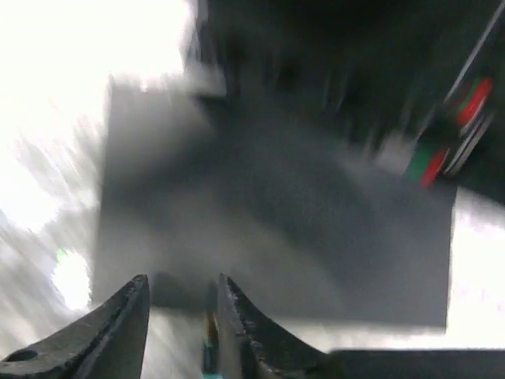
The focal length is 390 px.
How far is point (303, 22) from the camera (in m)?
0.088
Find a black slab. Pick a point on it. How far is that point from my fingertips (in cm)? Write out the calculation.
Where the fingertips would meet: at (181, 285), depth: about 14.9 cm
Black slab: at (254, 198), depth: about 19.2 cm
Ahead = object depth - fingertip depth = 19.2 - 14.9 = 4.3 cm
Right of the fingertips: about 3.5 cm
Down from the fingertips: about -3.7 cm
Distance = sqrt(ahead^2 + right^2 + down^2) = sqrt(4.3^2 + 3.5^2 + (-3.7)^2) = 6.7 cm
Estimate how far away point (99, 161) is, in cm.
19.1
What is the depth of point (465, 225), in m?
0.200
